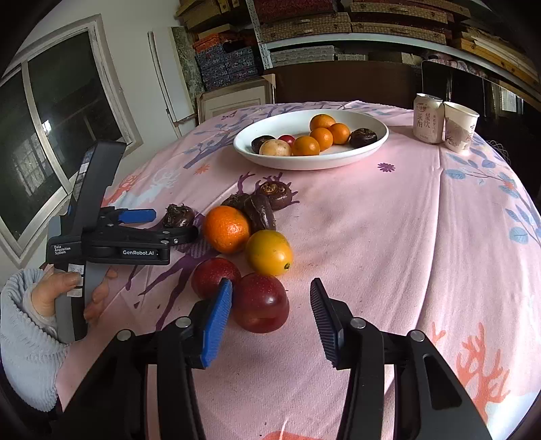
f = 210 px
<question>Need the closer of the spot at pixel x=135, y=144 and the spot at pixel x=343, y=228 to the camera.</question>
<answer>The spot at pixel x=343, y=228</answer>
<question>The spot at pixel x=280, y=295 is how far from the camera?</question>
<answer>12.2 cm</answer>
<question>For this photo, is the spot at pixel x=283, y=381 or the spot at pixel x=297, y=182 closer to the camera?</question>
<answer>The spot at pixel x=283, y=381</answer>
